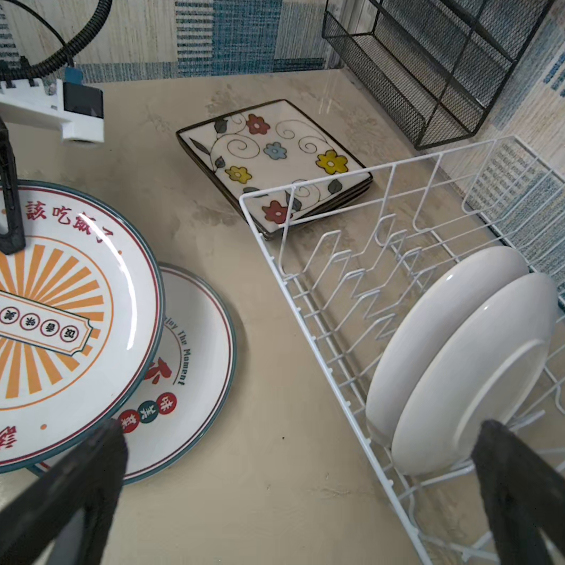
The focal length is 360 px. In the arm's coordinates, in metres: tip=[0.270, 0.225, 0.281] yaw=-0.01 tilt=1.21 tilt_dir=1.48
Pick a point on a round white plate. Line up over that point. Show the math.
Round white plate: pixel (478, 380)
Going straight down, the gripper lands at: (229, 544)
Error right in the picture ≈ 0.152 m
Error up in the picture ≈ 0.079 m
Picture right, in the arm's axes = (cos(yaw), sin(yaw)) = (cos(-0.01), sin(-0.01)) = (1.000, -0.010)
Picture up, in the arm's axes = (-sin(yaw), cos(yaw)) = (0.010, 1.000)
Move = error right × picture right + error up × picture up = 0.152 × (1.000, -0.010) + 0.079 × (0.010, 1.000) = (0.153, 0.077) m
Goal = tip + move = (0.270, 0.225) + (0.153, 0.077) = (0.423, 0.302) m
Distance to move = √(0.153² + 0.077²) = 0.171 m
Lined up before moving (within 0.02 m)? 0.171 ≥ 0.02, so no
